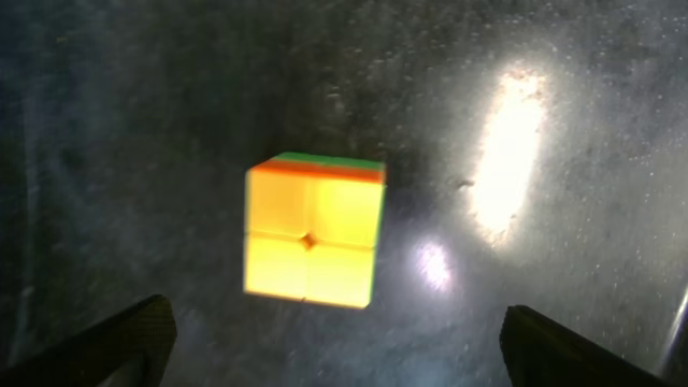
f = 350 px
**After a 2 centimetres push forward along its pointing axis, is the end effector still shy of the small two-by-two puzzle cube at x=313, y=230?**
yes

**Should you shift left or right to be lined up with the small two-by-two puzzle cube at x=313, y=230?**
left

